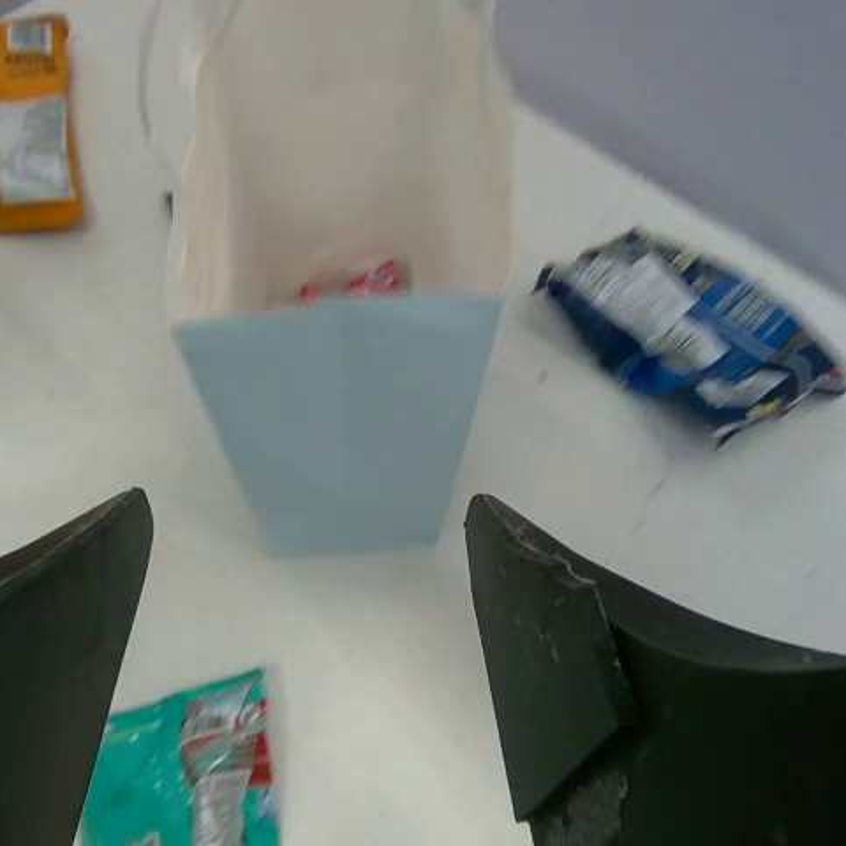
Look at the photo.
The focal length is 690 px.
The distance from the camera to the light-blue paper bag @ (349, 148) is forty-two centimetres.
To bring the tool in line with the teal packet @ (182, 771), nudge it left.
